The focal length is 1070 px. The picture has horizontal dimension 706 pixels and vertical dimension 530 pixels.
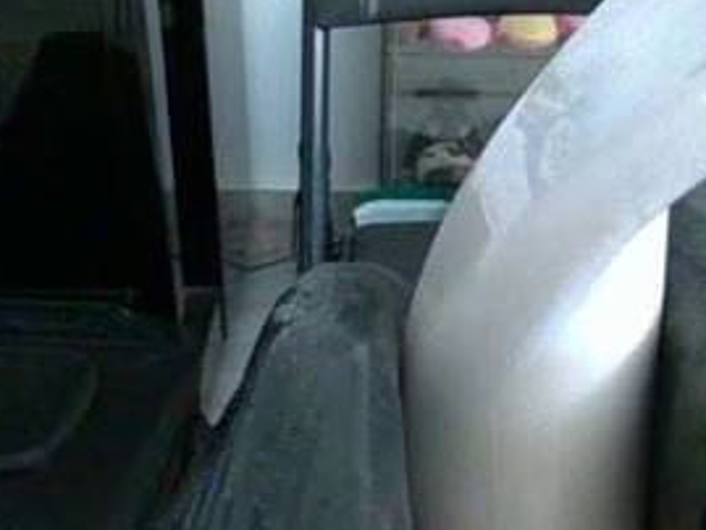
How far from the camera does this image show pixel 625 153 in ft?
0.201

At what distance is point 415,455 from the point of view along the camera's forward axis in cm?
7.5

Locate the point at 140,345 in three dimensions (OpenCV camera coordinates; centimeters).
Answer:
(-20.0, 7.7, 100.0)

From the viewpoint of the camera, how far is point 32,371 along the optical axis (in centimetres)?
96.6

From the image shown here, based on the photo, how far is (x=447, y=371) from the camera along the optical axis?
0.071 metres

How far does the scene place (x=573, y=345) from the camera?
69mm

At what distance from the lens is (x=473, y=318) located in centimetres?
6.9

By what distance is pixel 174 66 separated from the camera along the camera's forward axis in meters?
1.138

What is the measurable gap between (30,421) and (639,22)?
0.902 m

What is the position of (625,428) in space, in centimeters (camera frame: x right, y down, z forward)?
(2.0, 1.2, 7.4)

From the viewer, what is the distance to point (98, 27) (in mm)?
993

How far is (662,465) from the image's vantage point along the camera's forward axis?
7.3 cm

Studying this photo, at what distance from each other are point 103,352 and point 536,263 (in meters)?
0.961

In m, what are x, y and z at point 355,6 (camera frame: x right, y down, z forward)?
(0.002, -0.181, 0.752)
